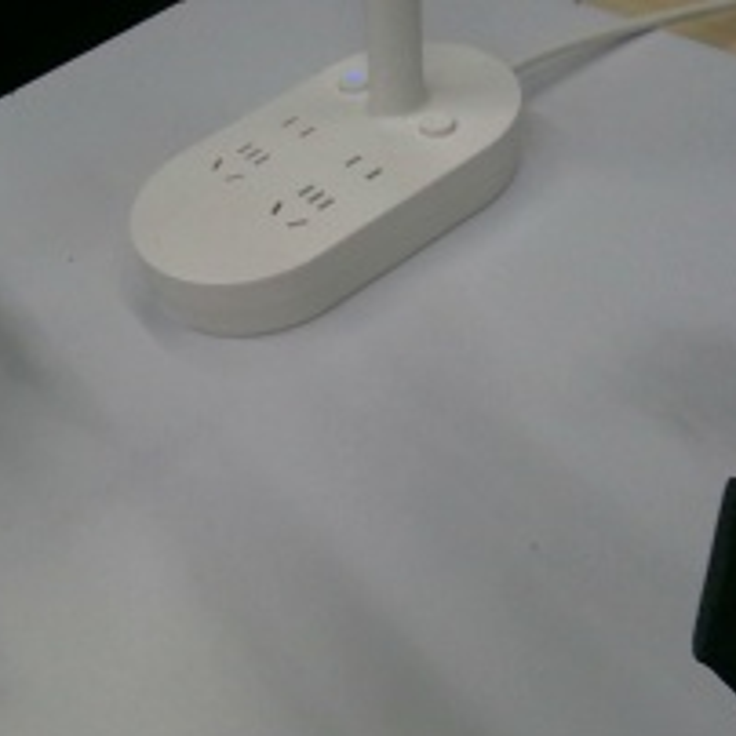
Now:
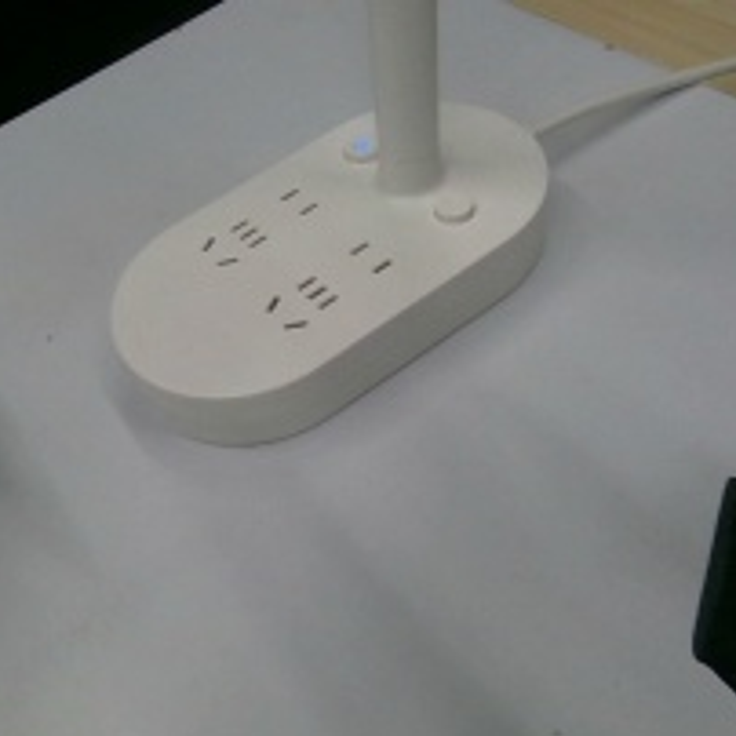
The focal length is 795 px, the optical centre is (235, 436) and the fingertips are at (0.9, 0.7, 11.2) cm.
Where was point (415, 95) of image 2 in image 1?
[402, 30]
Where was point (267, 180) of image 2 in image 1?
[269, 111]
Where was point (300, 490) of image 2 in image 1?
[300, 369]
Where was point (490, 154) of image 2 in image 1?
[469, 80]
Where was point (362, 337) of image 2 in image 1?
[358, 229]
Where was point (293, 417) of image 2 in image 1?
[293, 307]
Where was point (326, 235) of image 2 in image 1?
[322, 151]
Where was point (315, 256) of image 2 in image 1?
[312, 169]
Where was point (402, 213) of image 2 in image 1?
[391, 130]
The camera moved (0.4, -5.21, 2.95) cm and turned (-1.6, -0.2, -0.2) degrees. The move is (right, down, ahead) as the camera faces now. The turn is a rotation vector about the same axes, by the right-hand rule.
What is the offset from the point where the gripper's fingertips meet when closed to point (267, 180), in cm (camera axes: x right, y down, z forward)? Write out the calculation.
Match in image 1: (269, 111)
Lens distortion: small
Without the rotation = (269, 111) rotated by (1.6, 0.2, 0.2) degrees = (273, 85)
Parallax in y = 85 - 180 = -95 px
Pixels from centre = 85 - 436 = -351 px
Depth = (focal length · move down - pixels from centre · move ahead) / parallax = (795 · (-5.21) - (-351) · 2.95) / (-95) = (-4141.95 - (-1035.45)) / (-95) = -3106.5 / (-95) = 32.7 cm
Right of the camera = (x - centre x) · depth / focal length = (267 - 235) · 32.7 / 795 = 1.3 cm
Down from the camera = (y - centre y) · depth / focal length = (180 - 436) · 32.7 / 795 = -10.5 cm
From the fingertips = (right, down, depth) - fingertips = (1.3, -10.5, 32.7) - (0.9, 0.7, 11.2) = (0.4, -11.2, 21.5) cm
Between the fingers? no
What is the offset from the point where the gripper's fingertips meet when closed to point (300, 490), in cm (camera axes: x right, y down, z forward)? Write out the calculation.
Match in image 1: (300, 369)
Lens distortion: small
Without the rotation = (300, 369) rotated by (1.6, 0.2, 0.2) degrees = (303, 347)
Parallax in y = 347 - 490 = -143 px
Pixels from centre = 347 - 436 = -89 px
Depth = (focal length · move down - pixels from centre · move ahead) / parallax = (795 · (-5.21) - (-89) · 2.95) / (-143) = (-4141.95 - (-262.55)) / (-143) = -3879.4 / (-143) = 27.1 cm
Right of the camera = (x - centre x) · depth / focal length = (300 - 235) · 27.1 / 795 = 2.2 cm
Down from the camera = (y - centre y) · depth / focal length = (490 - 436) · 27.1 / 795 = 1.8 cm
From the fingertips = (right, down, depth) - fingertips = (2.2, 1.8, 27.1) - (0.9, 0.7, 11.2) = (1.3, 1.1, 15.9) cm
Between the fingers? no
